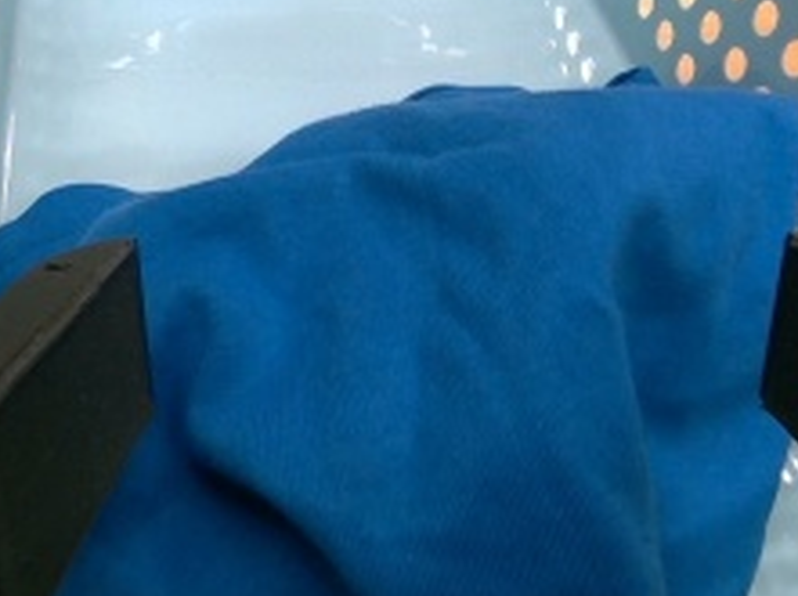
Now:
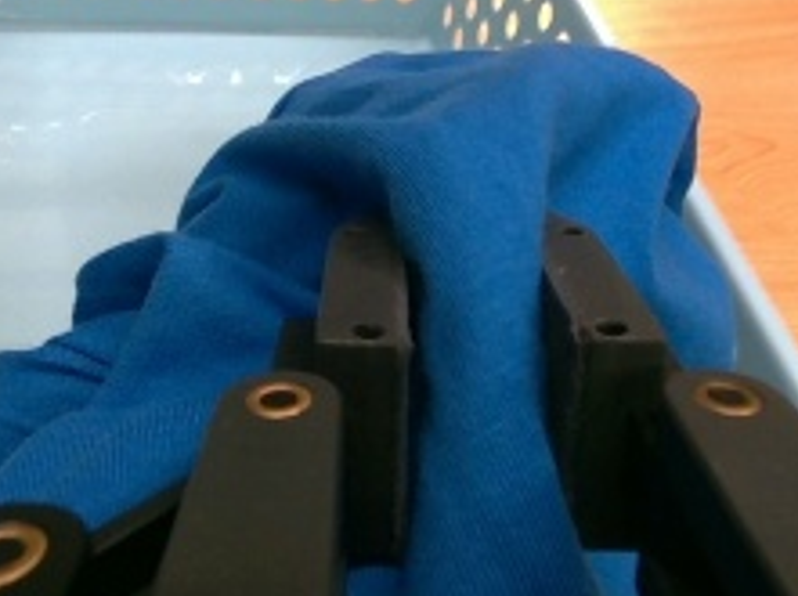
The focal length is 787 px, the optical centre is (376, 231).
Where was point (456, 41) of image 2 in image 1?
out of view
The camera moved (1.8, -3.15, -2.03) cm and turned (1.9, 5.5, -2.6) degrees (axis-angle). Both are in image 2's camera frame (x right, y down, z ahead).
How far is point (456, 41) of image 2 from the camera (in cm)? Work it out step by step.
Same point in image 1: out of view, so can't triangulate
Estimated depth ≈ 31.1 cm
